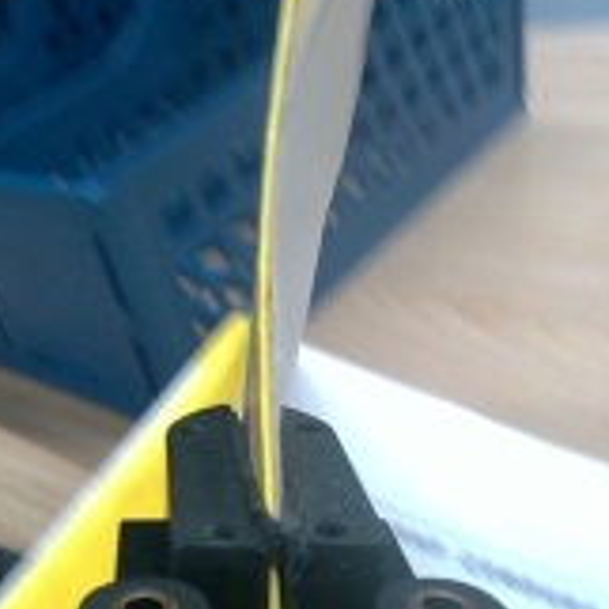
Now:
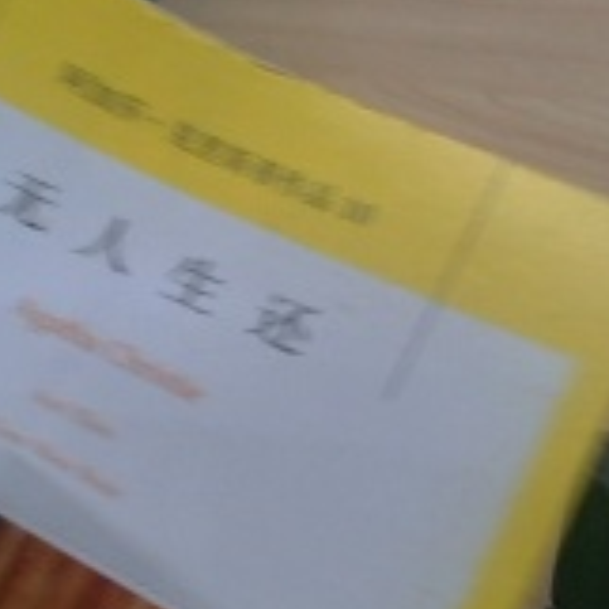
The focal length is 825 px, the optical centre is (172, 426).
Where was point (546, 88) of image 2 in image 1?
out of view
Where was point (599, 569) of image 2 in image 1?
on the gripper
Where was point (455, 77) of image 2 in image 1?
out of view
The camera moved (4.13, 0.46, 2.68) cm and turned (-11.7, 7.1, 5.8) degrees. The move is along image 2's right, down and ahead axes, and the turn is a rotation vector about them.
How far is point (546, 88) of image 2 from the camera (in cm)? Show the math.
In image 1: out of view, so can't triangulate
Depth ≈ 20.9 cm
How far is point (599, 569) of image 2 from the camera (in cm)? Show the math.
In image 1: it moves with the camera, so can't triangulate
Depth ≈ 8.5 cm
